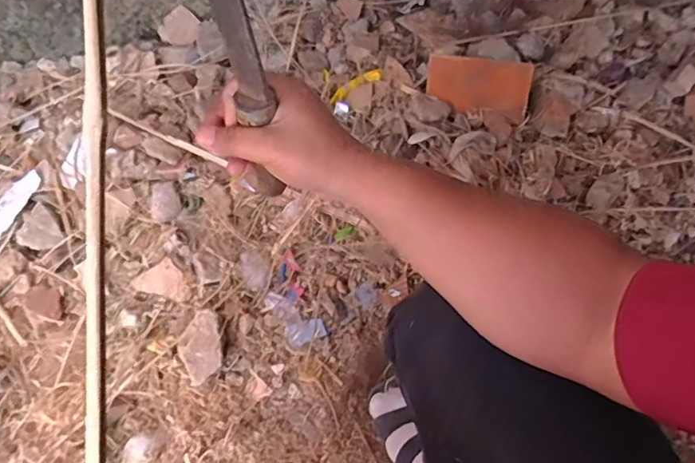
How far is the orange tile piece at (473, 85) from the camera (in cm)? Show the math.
Opposite edges: (427, 82), (530, 93)
Physical size ≈ 20.1 cm
Apparent size = √((530 - 427)² + (93 - 82)²) = 104 px
Focal length ≈ 510 px
Depth = focal length · physical size / apparent size = 510 · 20.1 / 104 = 98.6 cm
